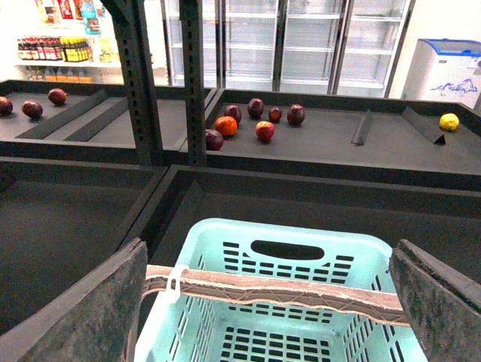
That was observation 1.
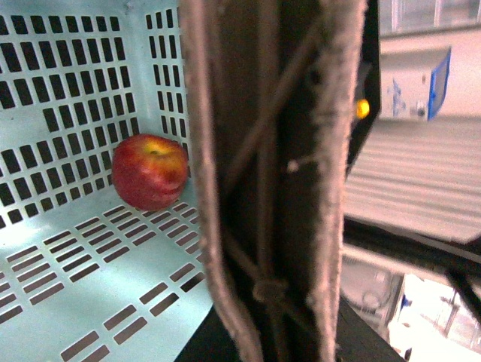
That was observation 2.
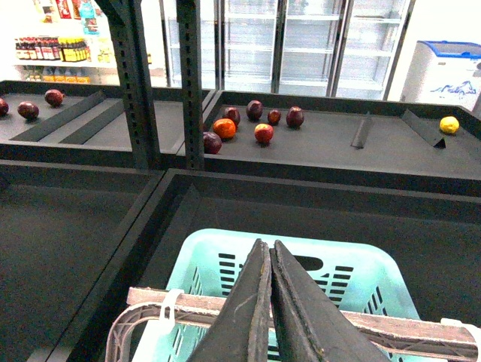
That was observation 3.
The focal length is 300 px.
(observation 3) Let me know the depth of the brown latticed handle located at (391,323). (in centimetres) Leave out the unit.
19.3

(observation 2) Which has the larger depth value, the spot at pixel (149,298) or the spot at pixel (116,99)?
spot at pixel (116,99)

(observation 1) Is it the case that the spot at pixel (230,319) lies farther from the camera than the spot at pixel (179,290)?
yep

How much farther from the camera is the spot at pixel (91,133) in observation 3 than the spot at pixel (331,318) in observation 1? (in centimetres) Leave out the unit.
77.0

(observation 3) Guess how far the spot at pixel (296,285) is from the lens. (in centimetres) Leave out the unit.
7.4

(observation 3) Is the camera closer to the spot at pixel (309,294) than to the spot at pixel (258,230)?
yep

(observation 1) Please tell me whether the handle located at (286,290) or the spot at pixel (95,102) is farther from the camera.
spot at pixel (95,102)

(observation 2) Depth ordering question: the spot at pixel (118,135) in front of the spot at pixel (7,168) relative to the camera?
nope

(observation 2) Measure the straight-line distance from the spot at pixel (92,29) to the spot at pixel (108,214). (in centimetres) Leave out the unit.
18.0

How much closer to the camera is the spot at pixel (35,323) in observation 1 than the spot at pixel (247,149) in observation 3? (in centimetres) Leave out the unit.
112.4

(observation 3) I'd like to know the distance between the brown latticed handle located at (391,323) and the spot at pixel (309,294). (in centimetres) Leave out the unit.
16.0

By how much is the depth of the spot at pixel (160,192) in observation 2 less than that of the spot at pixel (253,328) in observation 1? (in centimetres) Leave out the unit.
20.2

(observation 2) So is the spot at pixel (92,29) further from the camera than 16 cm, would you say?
yep

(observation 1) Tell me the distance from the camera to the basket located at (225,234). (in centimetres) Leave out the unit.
45.5

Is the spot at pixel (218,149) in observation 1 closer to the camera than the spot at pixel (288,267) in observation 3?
nope

